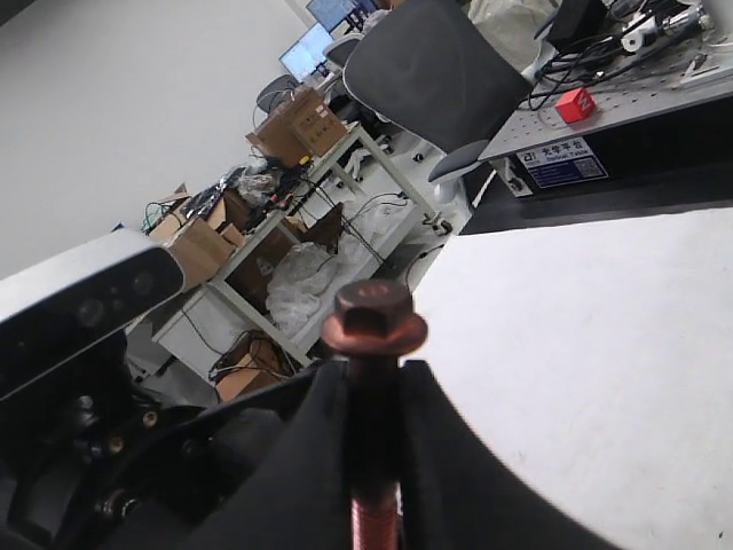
range to the point at (716, 393) (mm):
375
measured depth of the point at (273, 149) (mm):
2135
range to the point at (640, 354) (mm):
441
